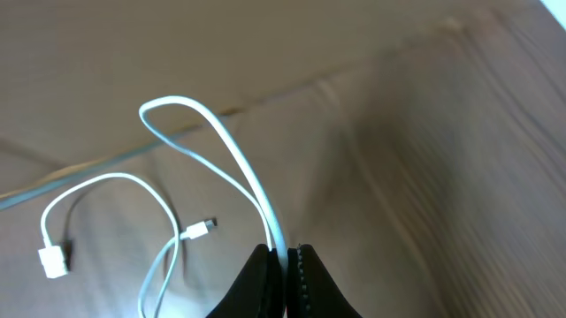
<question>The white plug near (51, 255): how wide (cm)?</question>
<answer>~1.8 cm</answer>
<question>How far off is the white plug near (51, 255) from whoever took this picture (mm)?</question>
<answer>~248 mm</answer>
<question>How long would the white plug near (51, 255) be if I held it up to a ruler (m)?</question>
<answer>~0.028 m</answer>
